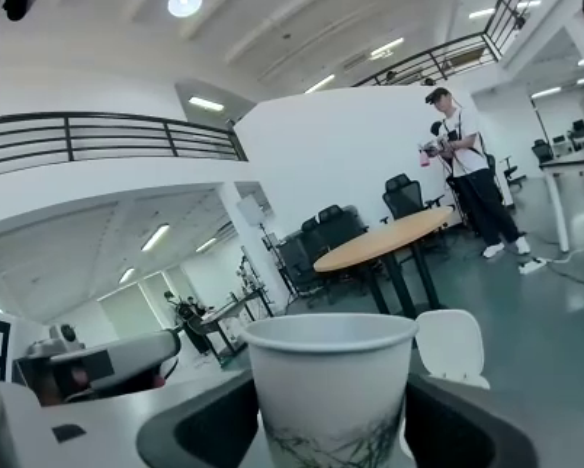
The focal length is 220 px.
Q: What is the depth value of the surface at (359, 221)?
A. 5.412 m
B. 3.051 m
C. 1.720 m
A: B
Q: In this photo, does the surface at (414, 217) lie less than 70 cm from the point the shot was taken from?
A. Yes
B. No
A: B
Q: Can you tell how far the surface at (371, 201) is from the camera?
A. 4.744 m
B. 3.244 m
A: B
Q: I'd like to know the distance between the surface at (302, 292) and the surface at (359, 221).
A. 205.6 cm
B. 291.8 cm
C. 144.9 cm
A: C
